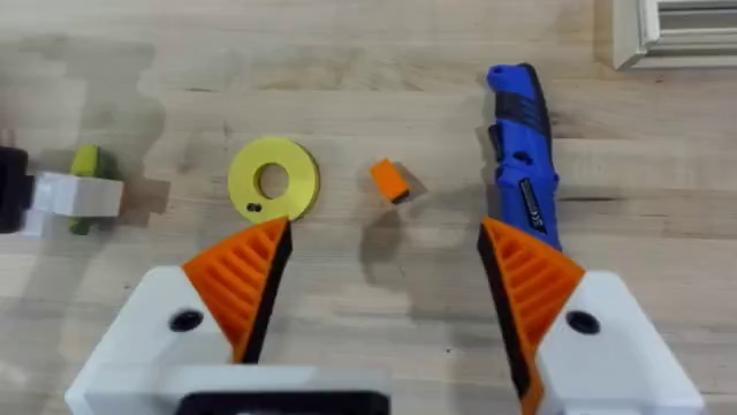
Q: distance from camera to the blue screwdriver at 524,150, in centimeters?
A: 37.7 centimeters
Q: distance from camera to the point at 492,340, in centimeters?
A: 41.0 centimeters
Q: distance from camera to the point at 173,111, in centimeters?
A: 45.1 centimeters
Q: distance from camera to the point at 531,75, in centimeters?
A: 38.6 centimeters
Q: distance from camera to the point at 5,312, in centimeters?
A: 45.6 centimeters
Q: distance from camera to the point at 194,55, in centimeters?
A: 45.2 centimeters
